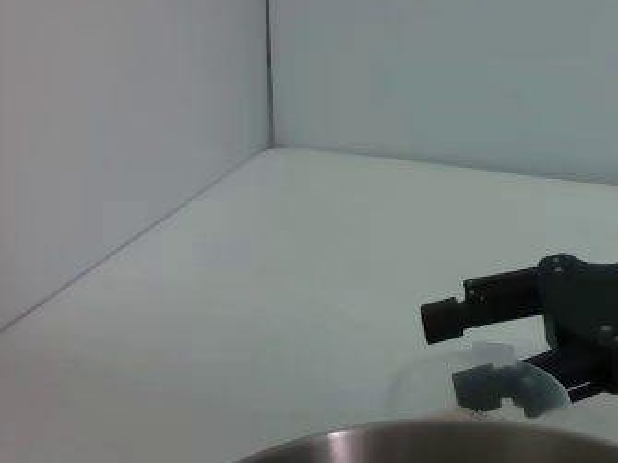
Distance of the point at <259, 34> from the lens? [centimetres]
89.9 centimetres
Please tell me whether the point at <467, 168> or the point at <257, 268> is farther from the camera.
the point at <467, 168>
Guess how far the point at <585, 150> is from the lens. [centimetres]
85.3 centimetres
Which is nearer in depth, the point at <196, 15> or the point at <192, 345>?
the point at <192, 345>
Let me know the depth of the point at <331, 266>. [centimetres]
72.3 centimetres
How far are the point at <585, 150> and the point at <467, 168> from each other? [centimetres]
9.3 centimetres
